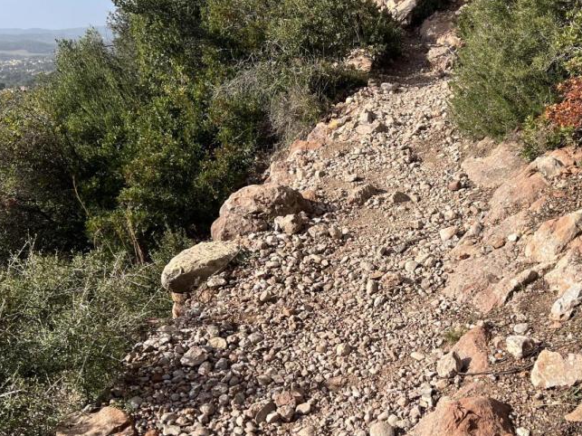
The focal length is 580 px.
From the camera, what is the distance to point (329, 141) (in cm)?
961

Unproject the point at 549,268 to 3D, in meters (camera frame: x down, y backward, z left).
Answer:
(0.47, -5.17, -2.42)

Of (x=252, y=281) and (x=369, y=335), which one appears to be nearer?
(x=369, y=335)

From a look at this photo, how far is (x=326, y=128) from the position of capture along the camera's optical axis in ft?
32.7

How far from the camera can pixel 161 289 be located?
733 cm

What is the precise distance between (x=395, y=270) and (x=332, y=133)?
393 cm

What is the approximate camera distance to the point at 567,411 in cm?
388

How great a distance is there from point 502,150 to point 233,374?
4.55 meters

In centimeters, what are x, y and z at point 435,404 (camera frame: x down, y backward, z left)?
(149, -446, -115)

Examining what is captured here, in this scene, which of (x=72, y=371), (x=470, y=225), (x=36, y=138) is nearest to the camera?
(x=72, y=371)

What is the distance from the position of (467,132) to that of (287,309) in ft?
13.2

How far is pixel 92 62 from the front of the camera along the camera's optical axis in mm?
15577

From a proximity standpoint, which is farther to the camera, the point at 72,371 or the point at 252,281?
the point at 252,281

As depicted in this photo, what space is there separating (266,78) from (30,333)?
7.47 m

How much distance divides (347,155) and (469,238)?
3150 millimetres

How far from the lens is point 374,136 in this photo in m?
9.28

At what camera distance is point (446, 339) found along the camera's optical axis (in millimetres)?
5172

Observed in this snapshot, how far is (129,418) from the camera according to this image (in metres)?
4.55

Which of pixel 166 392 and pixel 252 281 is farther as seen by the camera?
pixel 252 281

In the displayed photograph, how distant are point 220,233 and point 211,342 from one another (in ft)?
6.86

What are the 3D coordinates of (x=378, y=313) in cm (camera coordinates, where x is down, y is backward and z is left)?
(99, -586, -91)

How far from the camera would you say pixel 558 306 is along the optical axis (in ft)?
15.4

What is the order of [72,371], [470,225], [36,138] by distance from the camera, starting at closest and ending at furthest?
[72,371] → [470,225] → [36,138]
